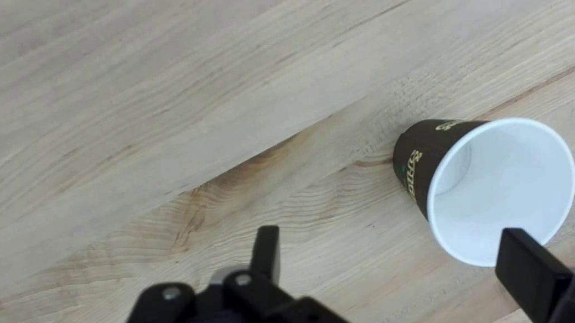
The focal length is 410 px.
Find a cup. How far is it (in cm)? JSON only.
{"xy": [487, 175], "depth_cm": 31.2}
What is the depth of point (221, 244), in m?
0.335
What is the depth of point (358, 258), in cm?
35.8
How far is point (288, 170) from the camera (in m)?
0.323
